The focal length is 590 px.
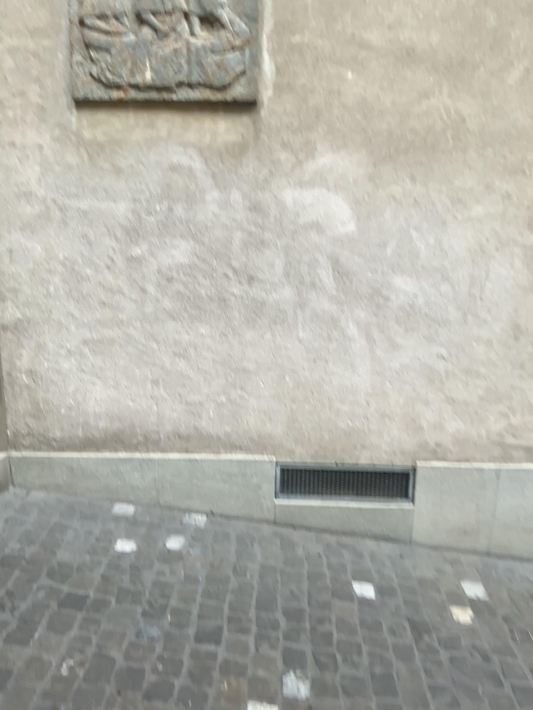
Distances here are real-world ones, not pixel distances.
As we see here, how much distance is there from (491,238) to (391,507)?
1333 mm

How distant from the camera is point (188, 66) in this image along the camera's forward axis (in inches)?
95.1

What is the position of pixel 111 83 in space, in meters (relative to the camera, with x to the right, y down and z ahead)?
(-0.65, -1.11, 2.46)

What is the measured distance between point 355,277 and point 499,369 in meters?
0.78

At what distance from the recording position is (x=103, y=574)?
2.43 metres

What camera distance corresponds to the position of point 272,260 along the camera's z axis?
2619mm

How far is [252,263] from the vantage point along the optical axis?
2.62m

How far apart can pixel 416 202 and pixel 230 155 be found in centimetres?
83

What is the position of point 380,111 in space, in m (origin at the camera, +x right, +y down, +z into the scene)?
(0.48, -0.99, 2.47)

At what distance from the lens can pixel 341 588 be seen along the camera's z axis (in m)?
2.58

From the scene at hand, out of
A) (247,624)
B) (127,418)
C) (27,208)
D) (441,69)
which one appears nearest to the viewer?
(247,624)

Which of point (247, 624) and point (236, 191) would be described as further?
point (236, 191)

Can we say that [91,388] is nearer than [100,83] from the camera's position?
No

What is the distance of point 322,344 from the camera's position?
2.69 meters

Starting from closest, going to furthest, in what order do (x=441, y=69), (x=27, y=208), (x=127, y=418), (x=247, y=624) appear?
1. (x=247, y=624)
2. (x=441, y=69)
3. (x=27, y=208)
4. (x=127, y=418)

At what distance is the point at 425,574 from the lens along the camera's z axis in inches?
109

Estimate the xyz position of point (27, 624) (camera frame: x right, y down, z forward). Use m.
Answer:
(-0.85, 0.99, 2.11)

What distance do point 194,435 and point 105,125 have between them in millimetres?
1447

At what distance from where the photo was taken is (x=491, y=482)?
2.79 m

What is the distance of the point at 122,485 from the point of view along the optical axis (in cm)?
287

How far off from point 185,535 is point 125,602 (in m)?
0.53

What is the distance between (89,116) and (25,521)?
1.82m

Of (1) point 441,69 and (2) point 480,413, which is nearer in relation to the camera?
(1) point 441,69
